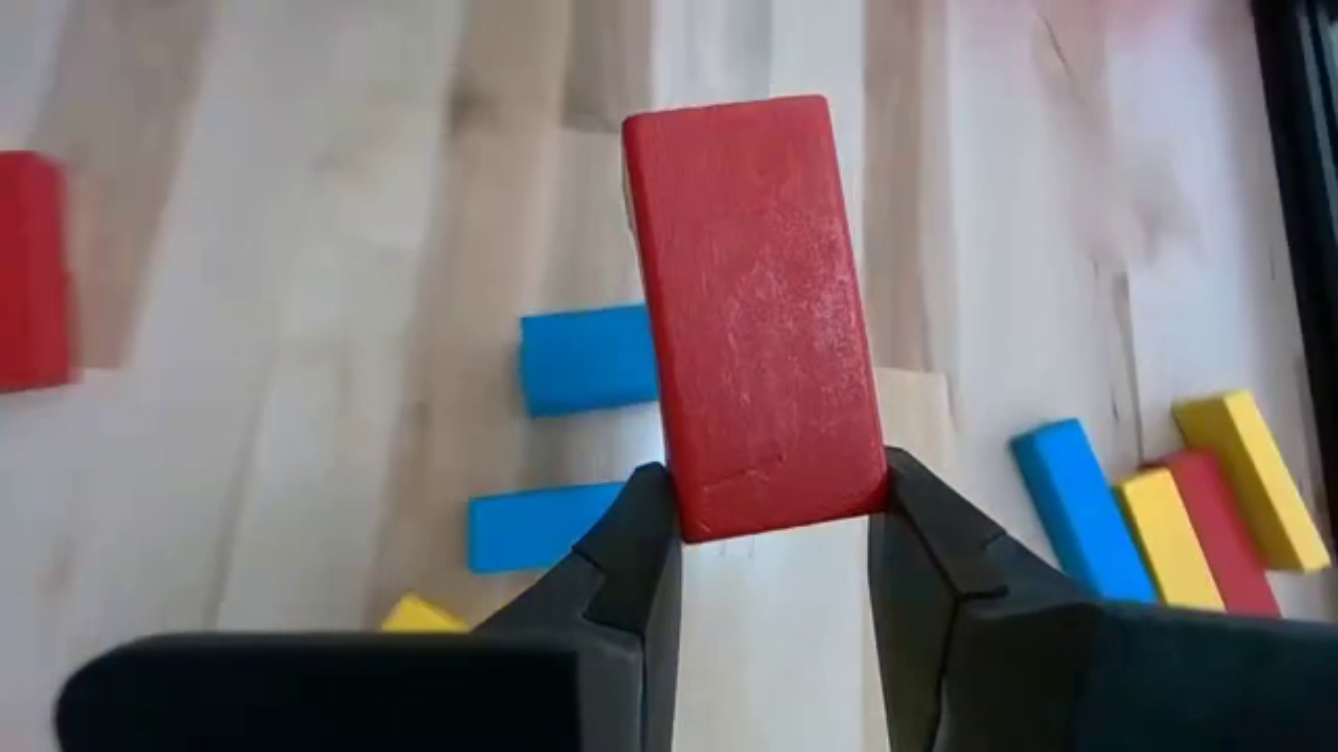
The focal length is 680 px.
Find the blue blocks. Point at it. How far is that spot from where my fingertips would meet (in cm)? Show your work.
Where the fingertips would meet: pixel (744, 495), depth ≈ 10.9 cm
Blue blocks: pixel (592, 358), depth ≈ 22.2 cm
Ahead = object depth − fingertip depth = 22.2 − 10.9 = 11.3 cm
Right of the fingertips ≈ -3.8 cm
Down from the fingertips ≈ -2.6 cm
Total distance = √(ahead² + right² + down²) = √(11.3² + (-3.8)² + (-2.6)²) = 12.2 cm
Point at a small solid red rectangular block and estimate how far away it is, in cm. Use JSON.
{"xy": [755, 314], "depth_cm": 9.3}
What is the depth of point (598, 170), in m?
0.269
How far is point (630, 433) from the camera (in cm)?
25.0
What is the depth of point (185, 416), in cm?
22.1
